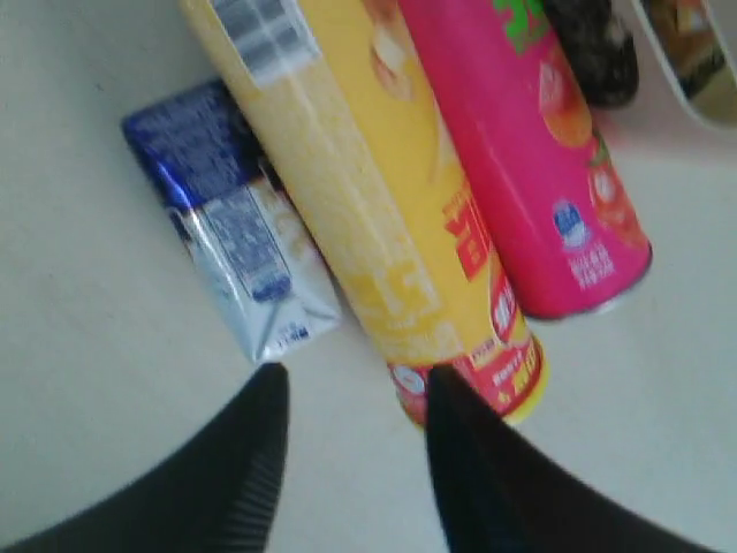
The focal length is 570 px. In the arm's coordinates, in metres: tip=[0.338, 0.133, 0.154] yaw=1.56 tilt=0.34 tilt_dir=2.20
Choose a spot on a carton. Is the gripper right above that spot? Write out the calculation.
Carton: at (232, 220)
Going straight down, the gripper lands at: (285, 289)
Error right in the image ≈ -0.020 m
Error up in the image ≈ 0.027 m
Image right, in the arm's axes = (cos(yaw), sin(yaw)) = (cos(1.56), sin(1.56)) = (0.011, 1.000)
Image up, in the arm's axes = (-sin(yaw), cos(yaw)) = (-1.000, 0.011)
Move = error right × image right + error up × image up = -0.020 × (0.011, 1.000) + 0.027 × (-1.000, 0.011) = (-0.027, -0.020) m
Goal = tip + move = (0.338, 0.133) + (-0.027, -0.020) = (0.311, 0.113) m
Distance to move = √((-0.027)² + (-0.020)²) = 0.034 m
Lined up (within 0.02 m)? 0.034 ≥ 0.02, so no
